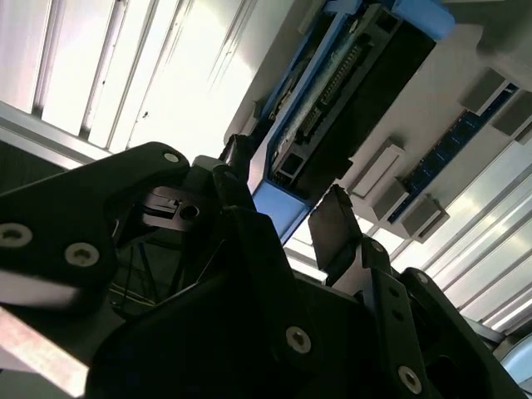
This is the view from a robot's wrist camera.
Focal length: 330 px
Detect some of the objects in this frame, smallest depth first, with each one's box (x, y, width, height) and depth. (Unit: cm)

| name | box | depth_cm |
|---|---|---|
| light blue plastic object | [391, 0, 65, 41] | 8.9 |
| light blue plastic object | [254, 180, 57, 64] | 12.9 |
| blue circuit board | [387, 83, 131, 140] | 24.7 |

